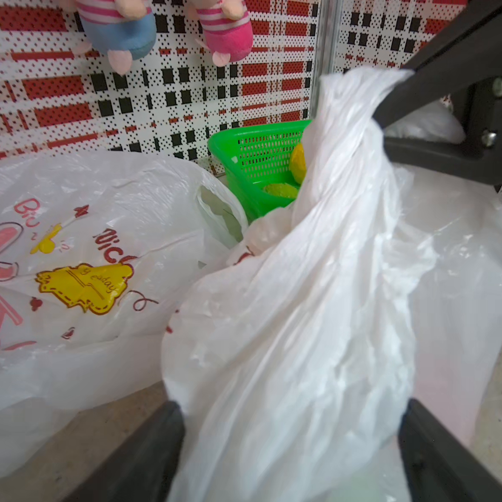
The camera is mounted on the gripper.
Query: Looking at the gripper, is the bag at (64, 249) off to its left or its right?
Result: Left, as far as I can tell.
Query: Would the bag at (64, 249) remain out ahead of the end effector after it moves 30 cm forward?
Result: No
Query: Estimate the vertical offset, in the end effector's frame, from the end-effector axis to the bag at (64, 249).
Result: It's 4.0 cm down in the gripper's frame.
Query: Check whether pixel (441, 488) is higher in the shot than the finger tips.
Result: No.
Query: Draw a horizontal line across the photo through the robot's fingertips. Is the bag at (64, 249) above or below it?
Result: The bag at (64, 249) appears above the robot's fingertips in the photo.
